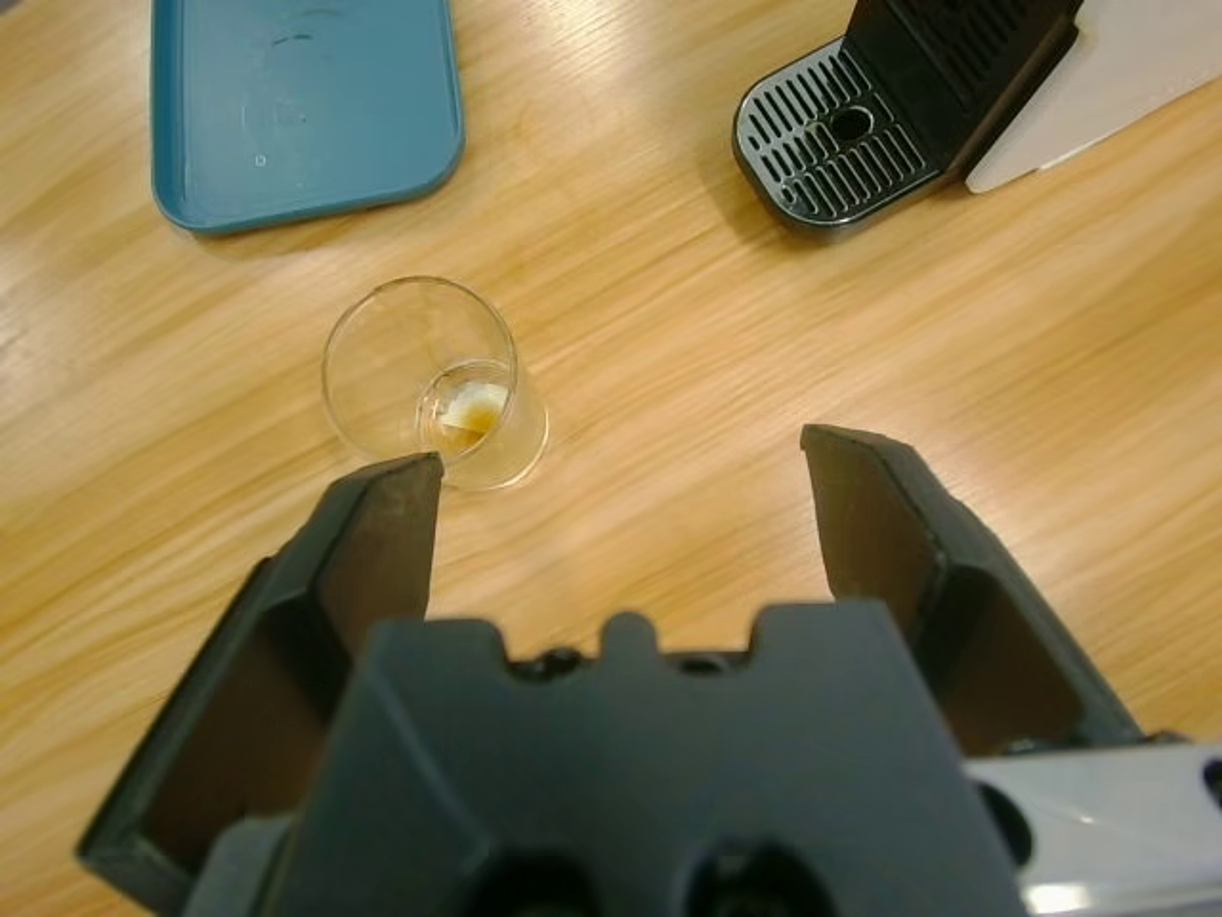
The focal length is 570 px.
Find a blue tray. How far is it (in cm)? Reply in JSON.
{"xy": [298, 109], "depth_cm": 30.4}
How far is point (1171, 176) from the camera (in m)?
0.279
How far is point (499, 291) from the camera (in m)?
0.291
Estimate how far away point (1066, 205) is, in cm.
28.0
